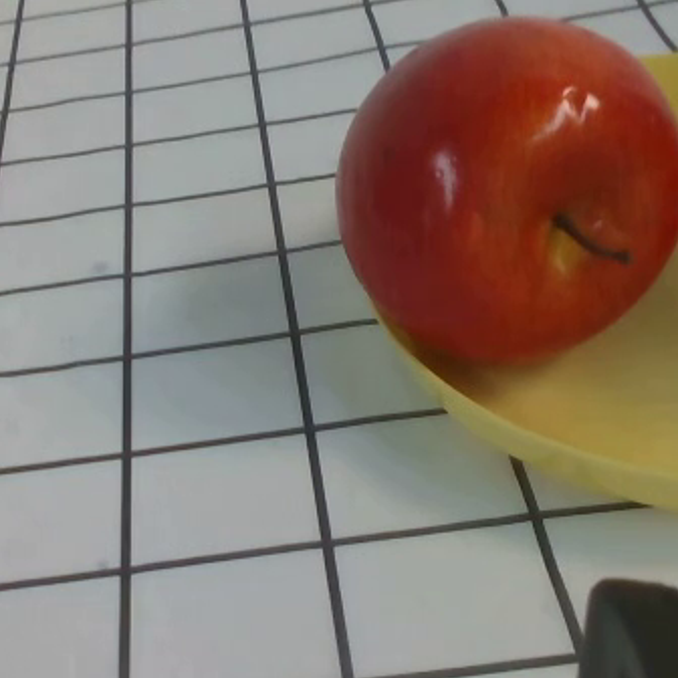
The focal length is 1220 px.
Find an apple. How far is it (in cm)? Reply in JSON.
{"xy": [511, 184], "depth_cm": 26.6}
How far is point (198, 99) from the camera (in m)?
0.457
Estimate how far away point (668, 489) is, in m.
0.262
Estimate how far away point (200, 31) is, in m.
0.499
